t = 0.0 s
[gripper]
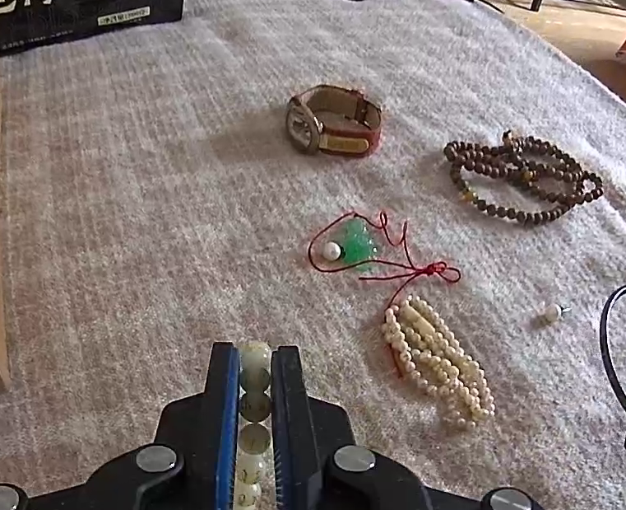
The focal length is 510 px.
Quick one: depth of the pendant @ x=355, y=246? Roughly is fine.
About 25 cm.
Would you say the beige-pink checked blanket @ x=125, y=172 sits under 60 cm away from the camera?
Yes.
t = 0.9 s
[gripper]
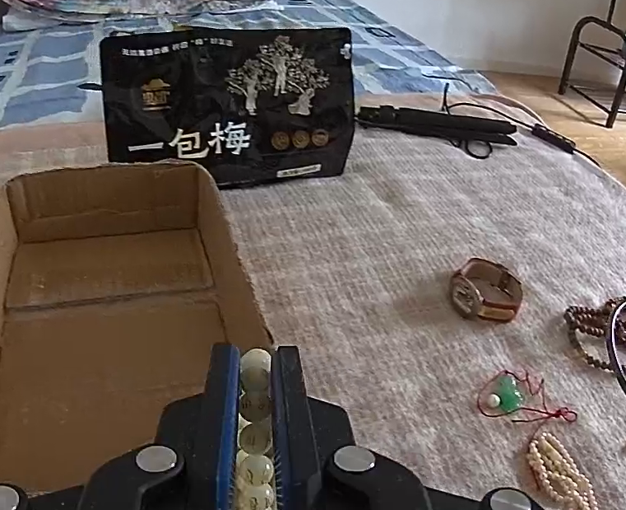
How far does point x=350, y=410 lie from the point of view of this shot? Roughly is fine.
Maybe 30 cm.
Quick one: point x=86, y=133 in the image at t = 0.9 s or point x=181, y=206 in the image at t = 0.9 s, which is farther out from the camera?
Probably point x=86, y=133 in the image at t = 0.9 s.
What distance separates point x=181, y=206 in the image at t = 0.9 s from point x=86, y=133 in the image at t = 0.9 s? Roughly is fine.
Around 23 cm.
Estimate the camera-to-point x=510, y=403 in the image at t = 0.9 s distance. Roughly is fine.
31 cm from the camera.
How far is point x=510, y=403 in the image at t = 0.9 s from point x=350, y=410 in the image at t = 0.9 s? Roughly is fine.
About 11 cm.
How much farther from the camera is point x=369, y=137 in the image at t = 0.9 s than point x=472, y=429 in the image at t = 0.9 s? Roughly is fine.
Close to 30 cm.
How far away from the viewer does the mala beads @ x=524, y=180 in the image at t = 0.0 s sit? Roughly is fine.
Somewhere near 31 cm.
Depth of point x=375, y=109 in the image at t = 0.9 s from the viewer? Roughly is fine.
I'd estimate 62 cm.
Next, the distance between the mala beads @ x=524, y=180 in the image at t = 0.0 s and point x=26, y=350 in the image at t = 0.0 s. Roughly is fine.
Roughly 30 cm in a straight line.
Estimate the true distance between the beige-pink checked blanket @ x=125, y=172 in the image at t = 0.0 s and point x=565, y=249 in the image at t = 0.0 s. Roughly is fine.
About 26 cm, straight-line.
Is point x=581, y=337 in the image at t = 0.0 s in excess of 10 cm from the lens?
Yes.
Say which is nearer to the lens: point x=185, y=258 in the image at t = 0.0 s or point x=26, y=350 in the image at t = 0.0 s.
Should be point x=26, y=350 in the image at t = 0.0 s.
